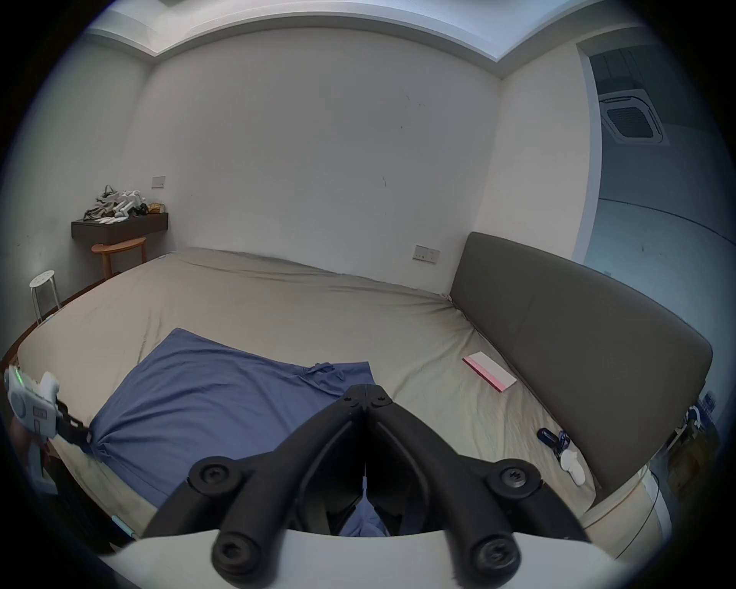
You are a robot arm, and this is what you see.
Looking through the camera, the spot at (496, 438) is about 442 mm away.
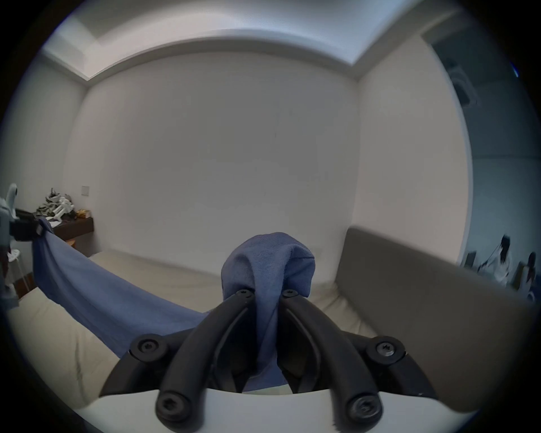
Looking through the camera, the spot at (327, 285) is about 1133 mm away.
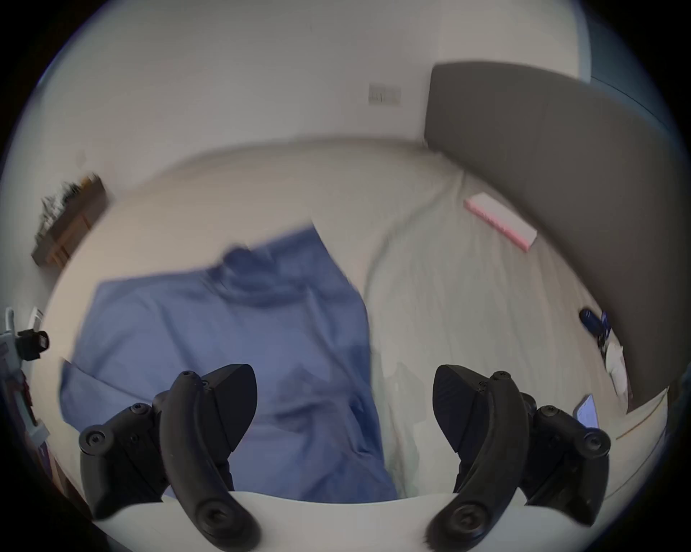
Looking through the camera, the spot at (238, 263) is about 267 mm away.
